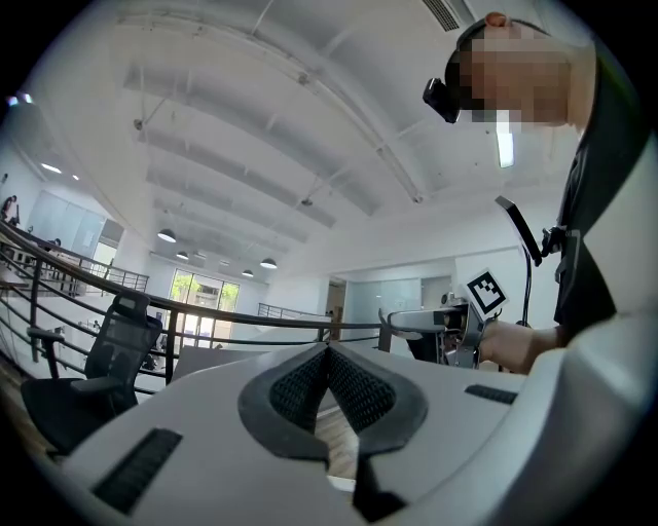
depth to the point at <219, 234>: 5576 mm
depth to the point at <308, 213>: 4199 mm
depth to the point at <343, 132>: 2008 mm
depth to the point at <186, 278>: 5504 mm
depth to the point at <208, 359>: 692 mm
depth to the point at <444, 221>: 2570 mm
